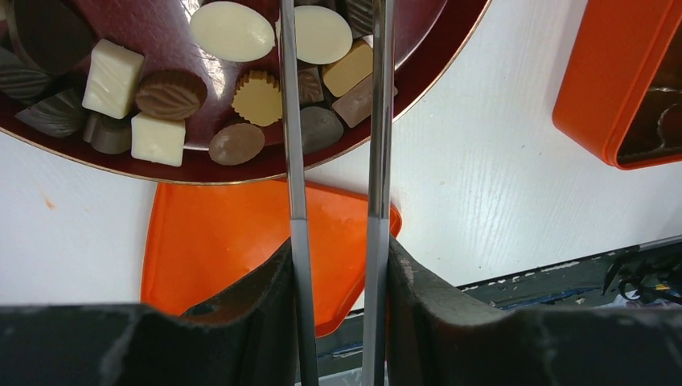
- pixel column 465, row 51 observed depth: 22.0 cm
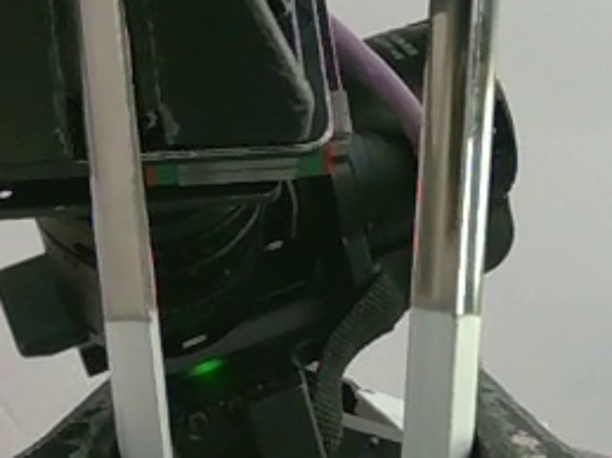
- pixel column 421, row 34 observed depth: 27.6 cm
